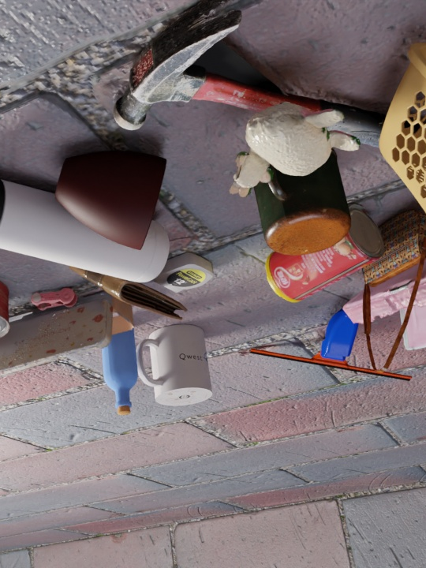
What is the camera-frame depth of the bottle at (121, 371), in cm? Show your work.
Edges: (117, 332), (123, 414)
Actual size across the line of sight ≈ 11.4 cm
Size in pixels = √((123 - 117)² + (414 - 332)²) = 82 px
Focal length ≈ 720 px
Depth = focal length · actual size / size in pixels = 720 · 11.4 / 82 = 100.1 cm
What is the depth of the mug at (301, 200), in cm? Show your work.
Edges: (272, 167), (293, 255)
Actual size across the line of sight ≈ 8.6 cm
Size in pixels = √((293 - 272)² + (255 - 167)²) = 90 px
Depth = focal length · actual size / size in pixels = 720 · 8.6 / 90 = 68.8 cm
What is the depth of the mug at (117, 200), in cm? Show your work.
Edges: (57, 181), (156, 206)
Actual size across the line of sight ≈ 9.5 cm
Size in pixels = √((156 - 57)² + (206 - 181)²) = 102 px
Depth = focal length · actual size / size in pixels = 720 · 9.5 / 102 = 67.1 cm
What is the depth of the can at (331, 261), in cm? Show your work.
Edges: (270, 286), (378, 227)
Actual size across the line of sight ≈ 14.0 cm
Size in pixels = √((378 - 270)² + (286 - 227)²) = 123 px
Depth = focal length · actual size / size in pixels = 720 · 14.0 / 123 = 82.0 cm
